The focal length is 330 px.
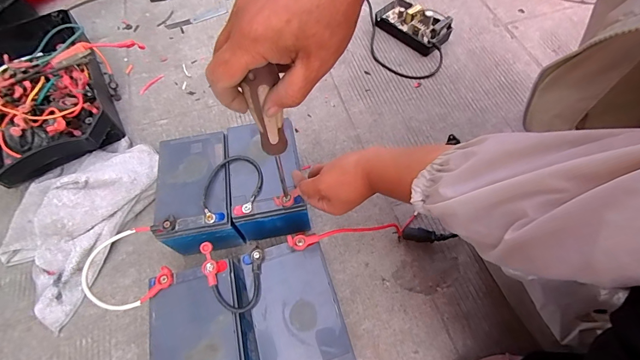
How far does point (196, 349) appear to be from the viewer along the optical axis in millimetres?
361

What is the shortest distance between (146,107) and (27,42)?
1.011 ft

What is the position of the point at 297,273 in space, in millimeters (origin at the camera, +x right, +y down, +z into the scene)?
(-27, 112, 395)

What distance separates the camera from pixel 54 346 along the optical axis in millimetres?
461

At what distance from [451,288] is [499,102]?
0.363 meters

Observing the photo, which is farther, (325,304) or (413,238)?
(413,238)

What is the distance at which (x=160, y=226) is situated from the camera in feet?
1.387

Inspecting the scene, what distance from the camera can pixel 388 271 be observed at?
0.486m

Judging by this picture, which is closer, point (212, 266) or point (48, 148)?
point (212, 266)

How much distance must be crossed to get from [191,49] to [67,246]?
46.0 cm

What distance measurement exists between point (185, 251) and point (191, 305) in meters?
0.126

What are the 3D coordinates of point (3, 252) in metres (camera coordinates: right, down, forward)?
(-0.493, 0.114, 0.514)

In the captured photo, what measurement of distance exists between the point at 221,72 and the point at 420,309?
40.0 centimetres

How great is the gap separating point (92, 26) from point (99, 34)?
45mm

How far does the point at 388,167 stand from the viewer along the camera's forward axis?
33.0 cm

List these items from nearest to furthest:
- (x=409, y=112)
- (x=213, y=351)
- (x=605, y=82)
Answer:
(x=605, y=82), (x=213, y=351), (x=409, y=112)

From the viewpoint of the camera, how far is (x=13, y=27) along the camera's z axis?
662 millimetres

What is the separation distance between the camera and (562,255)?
0.189m

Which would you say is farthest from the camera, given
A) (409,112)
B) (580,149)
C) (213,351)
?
(409,112)

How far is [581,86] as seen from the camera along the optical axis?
0.257m

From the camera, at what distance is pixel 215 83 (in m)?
0.241

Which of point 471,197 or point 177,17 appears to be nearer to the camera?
point 471,197

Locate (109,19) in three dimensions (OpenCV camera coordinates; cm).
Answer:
(-49.8, -37.9, 78.1)
